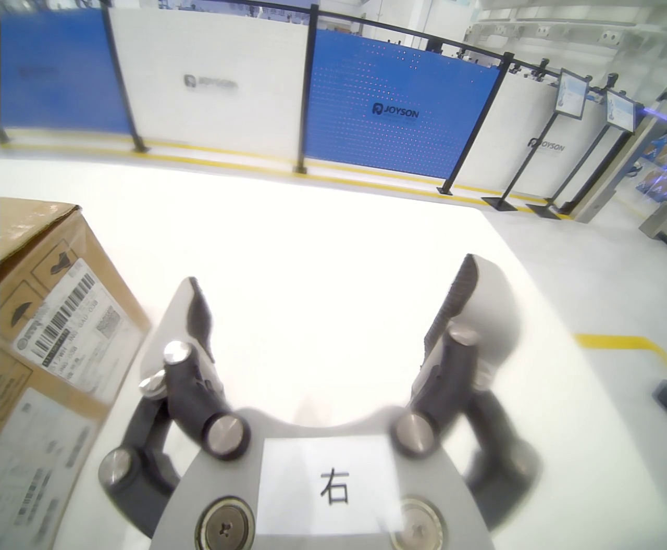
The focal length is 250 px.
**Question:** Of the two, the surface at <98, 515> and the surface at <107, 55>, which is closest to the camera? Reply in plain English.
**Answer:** Comparing the surface at <98, 515> with the surface at <107, 55>, the nearer to the camera is the surface at <98, 515>.

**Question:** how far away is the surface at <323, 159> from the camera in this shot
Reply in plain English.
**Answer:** The distance between the lens and the surface at <323, 159> is 2.35 m.

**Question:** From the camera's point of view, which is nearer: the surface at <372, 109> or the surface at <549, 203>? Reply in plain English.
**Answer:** Of the two, the surface at <372, 109> and the surface at <549, 203>, the one nearest the camera is the surface at <372, 109>.

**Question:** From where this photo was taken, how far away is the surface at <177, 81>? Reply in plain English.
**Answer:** From the look of it, the surface at <177, 81> is 1.90 m from the camera.

